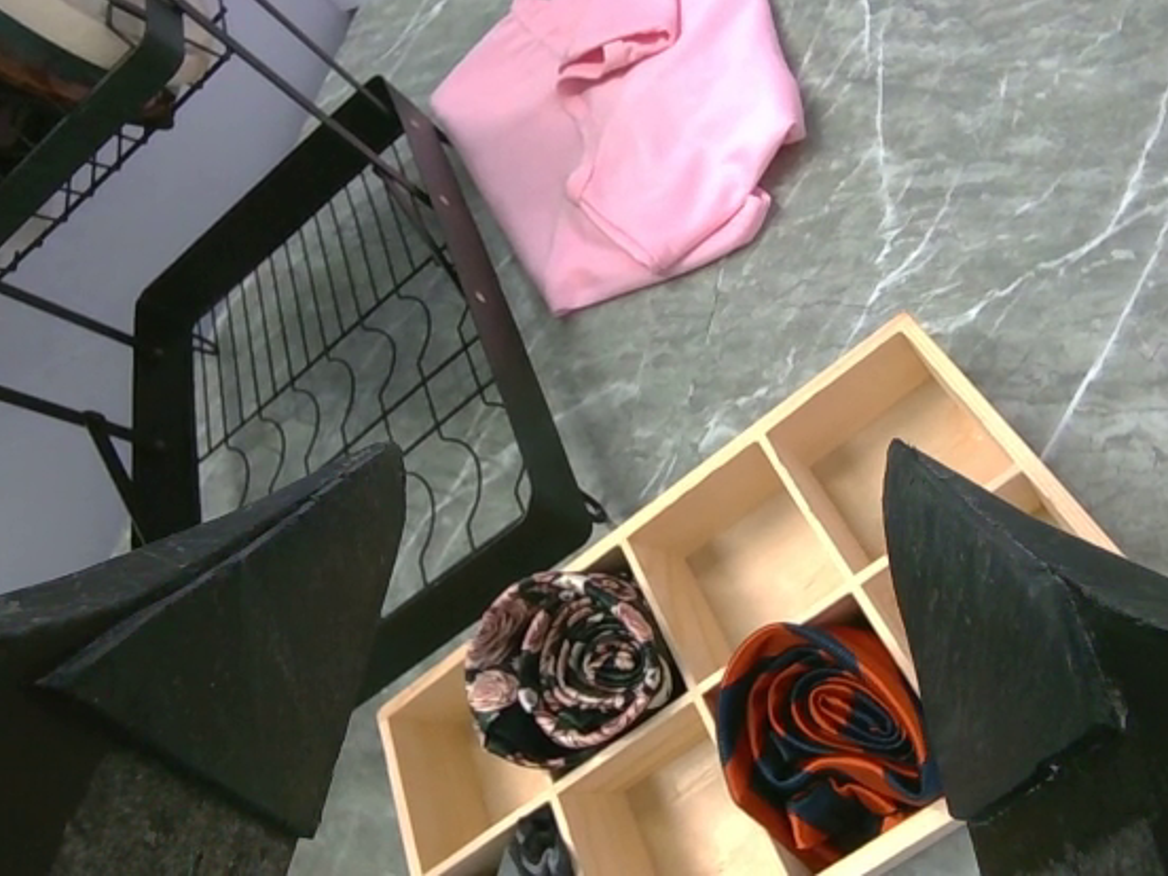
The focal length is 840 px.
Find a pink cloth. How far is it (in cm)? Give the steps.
Position in the image: (616, 119)
Edge pixels: (484, 194), (771, 26)
Apparent size = √((771 − 484)² + (194 − 26)²) = 333 px
True size ≈ 22.3 cm
Distance = focal length × true size / apparent size = 840 × 22.3 / 333 = 56.3 cm
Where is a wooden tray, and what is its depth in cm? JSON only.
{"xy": [771, 536], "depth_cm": 38.2}
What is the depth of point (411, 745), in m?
0.387
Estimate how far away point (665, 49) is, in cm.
53.1
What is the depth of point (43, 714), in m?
0.065
